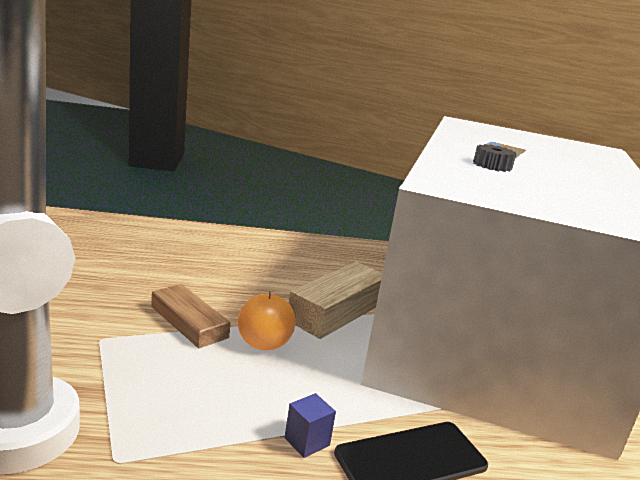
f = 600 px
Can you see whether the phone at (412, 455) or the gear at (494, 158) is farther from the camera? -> gear
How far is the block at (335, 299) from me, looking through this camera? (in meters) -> 0.806
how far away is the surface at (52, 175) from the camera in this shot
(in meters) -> 3.320
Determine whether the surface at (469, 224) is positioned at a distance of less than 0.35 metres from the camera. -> No
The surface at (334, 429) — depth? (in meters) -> 0.643
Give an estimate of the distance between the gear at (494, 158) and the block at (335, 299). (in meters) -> 0.272
